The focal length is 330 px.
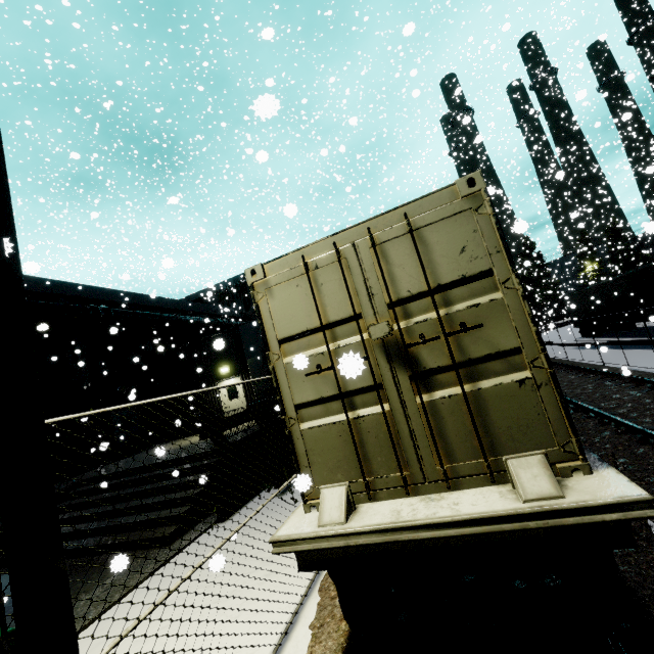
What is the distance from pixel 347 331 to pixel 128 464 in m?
13.4

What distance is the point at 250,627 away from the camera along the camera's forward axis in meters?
4.25

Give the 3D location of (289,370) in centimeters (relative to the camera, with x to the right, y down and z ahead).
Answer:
(-40, 46, 350)

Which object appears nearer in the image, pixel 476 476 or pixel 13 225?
pixel 13 225

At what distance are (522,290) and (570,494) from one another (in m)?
1.56

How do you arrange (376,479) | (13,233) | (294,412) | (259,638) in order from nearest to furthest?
(13,233)
(376,479)
(294,412)
(259,638)

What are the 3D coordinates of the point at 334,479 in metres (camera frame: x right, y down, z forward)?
(0.08, 1.53, 3.29)

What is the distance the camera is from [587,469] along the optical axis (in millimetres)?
2549

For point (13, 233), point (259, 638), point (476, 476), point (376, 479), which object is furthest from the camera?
point (259, 638)

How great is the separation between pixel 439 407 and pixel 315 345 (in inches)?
53.2

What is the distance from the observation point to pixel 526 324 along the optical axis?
2.76m

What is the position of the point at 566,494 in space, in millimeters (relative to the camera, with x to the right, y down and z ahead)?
(1738, 1211, 2371)

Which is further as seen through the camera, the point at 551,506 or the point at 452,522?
the point at 452,522

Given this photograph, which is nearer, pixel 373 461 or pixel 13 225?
pixel 13 225

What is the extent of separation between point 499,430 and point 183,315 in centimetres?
2488

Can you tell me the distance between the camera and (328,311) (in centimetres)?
338

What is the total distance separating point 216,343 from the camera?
15.6ft

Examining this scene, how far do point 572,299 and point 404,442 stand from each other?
29806mm

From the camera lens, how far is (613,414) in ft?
25.5

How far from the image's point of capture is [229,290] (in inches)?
1471

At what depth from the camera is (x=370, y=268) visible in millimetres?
3236

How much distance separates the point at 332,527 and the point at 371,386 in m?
1.28

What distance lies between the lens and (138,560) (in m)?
7.20
